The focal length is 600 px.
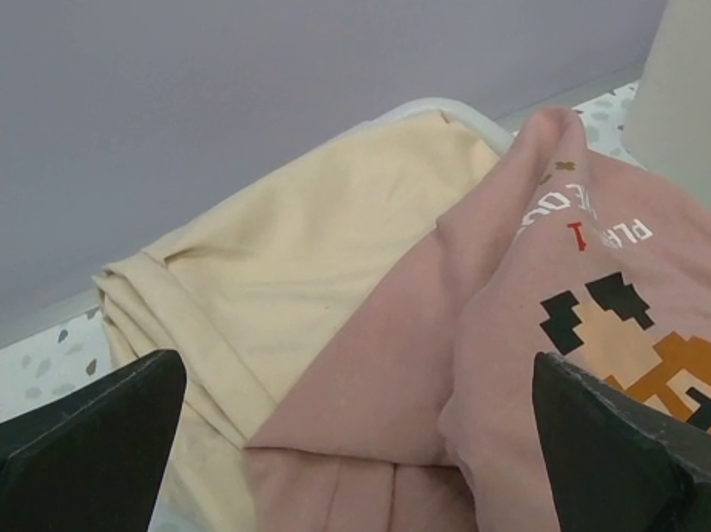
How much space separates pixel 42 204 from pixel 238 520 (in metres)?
0.294

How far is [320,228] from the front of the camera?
351 mm

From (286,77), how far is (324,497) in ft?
0.992

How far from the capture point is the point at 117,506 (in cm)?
11.4

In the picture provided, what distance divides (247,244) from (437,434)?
0.519ft

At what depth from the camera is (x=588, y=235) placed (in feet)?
0.837

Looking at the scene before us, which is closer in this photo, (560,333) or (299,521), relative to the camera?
(560,333)

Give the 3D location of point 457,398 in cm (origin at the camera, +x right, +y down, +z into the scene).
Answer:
(3.4, 4.4, 20.0)

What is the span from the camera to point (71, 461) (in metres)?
0.098

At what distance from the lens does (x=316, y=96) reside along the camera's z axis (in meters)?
0.458

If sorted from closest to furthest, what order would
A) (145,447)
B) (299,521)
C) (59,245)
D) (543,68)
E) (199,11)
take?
(145,447) < (299,521) < (199,11) < (59,245) < (543,68)

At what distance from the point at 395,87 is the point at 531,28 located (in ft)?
0.422

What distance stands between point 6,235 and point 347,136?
0.839ft

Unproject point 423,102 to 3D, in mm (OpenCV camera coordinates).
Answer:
(47, -112, 409)

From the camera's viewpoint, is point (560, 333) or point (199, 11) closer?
point (560, 333)

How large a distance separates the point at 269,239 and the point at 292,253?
0.015 meters

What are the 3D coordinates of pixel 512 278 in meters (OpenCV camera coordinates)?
(0.060, 0.005, 0.226)

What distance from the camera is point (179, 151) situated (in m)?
0.445

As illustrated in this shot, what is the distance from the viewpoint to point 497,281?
9.01 inches

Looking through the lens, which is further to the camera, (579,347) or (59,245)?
(59,245)

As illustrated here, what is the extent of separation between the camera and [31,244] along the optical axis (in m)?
0.454

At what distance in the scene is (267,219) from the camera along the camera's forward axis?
1.135 ft

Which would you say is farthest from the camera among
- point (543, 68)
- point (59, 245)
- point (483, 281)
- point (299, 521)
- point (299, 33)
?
point (543, 68)
